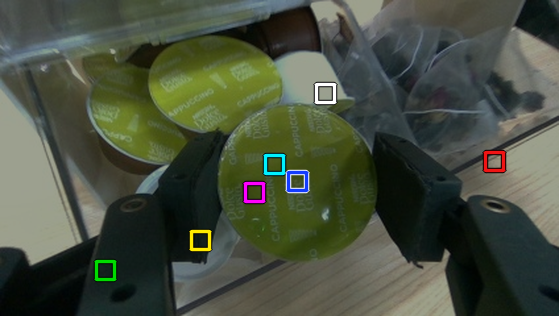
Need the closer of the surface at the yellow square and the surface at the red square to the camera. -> The surface at the yellow square.
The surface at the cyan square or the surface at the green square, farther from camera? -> The surface at the cyan square.
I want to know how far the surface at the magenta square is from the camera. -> About 84 mm.
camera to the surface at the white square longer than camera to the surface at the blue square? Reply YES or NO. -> YES.
